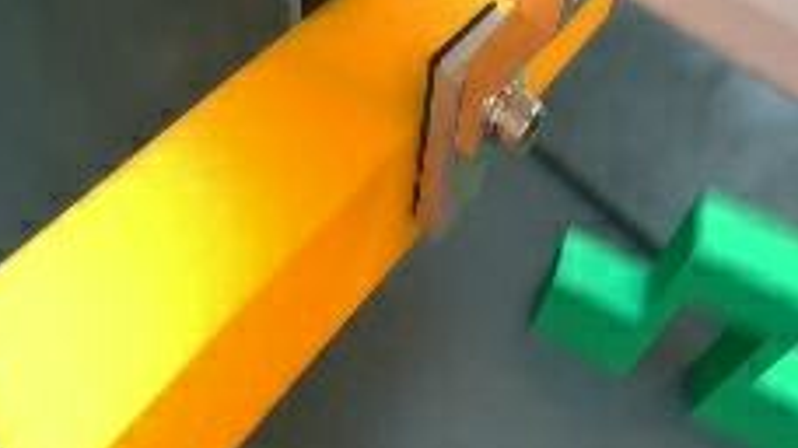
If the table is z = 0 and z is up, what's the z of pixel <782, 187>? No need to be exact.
2 inches
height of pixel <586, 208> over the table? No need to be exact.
0 inches
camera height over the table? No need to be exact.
12 inches
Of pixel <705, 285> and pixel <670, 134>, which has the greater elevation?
pixel <705, 285>
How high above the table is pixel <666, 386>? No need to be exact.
0 inches
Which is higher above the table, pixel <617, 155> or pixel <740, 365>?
pixel <740, 365>
